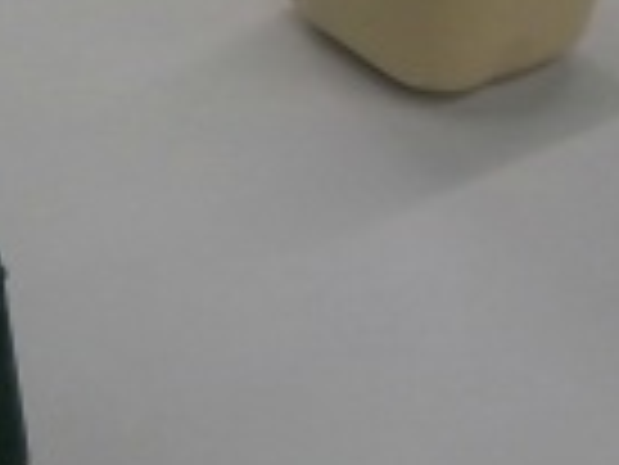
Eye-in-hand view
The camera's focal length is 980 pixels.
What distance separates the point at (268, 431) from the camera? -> roughly 8.1 inches
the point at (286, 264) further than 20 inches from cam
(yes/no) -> no
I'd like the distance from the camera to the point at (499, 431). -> roughly 8.3 inches
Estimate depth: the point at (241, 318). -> roughly 9.1 inches
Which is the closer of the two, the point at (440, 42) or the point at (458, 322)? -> the point at (458, 322)
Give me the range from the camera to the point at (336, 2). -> roughly 12.1 inches
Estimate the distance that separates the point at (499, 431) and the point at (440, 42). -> roughly 5.0 inches
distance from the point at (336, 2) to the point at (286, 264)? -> roughly 4.0 inches
